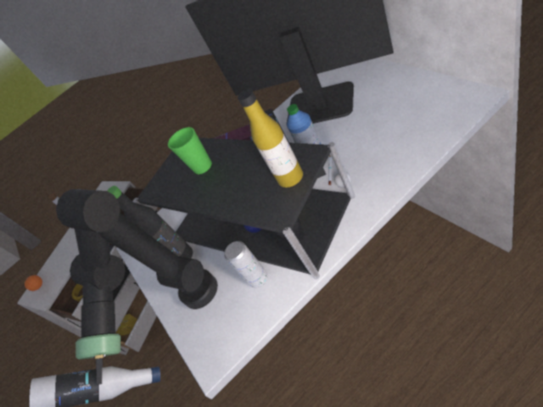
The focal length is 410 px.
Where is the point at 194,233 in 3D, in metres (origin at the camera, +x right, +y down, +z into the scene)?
(-0.222, 0.087, 1.179)

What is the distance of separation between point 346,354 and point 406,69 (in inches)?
42.31

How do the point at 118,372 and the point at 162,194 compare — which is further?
the point at 162,194

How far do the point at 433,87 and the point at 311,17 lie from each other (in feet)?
1.32

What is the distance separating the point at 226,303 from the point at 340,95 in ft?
2.45

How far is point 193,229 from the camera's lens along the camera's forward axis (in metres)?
1.19

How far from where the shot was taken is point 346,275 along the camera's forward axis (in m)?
1.83

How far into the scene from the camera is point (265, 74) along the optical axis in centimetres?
126.8

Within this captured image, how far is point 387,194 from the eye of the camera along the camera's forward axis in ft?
3.31

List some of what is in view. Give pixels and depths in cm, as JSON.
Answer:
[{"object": "monitor", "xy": [293, 45], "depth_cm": 114.8}, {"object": "bottle", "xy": [271, 142], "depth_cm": 79.3}, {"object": "can", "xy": [245, 264], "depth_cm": 91.5}, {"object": "cup", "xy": [190, 150], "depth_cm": 97.9}]

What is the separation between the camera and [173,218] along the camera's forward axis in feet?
4.20

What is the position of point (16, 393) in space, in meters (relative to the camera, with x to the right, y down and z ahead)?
(-1.359, 1.011, 2.176)

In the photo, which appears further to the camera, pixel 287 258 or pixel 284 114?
pixel 284 114

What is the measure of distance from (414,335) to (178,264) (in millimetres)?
1043

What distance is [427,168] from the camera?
3.313ft

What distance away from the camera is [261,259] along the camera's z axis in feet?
3.36

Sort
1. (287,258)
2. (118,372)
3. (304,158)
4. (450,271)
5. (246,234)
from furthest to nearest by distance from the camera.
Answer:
(450,271), (246,234), (287,258), (304,158), (118,372)

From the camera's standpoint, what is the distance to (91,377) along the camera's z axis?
783 mm
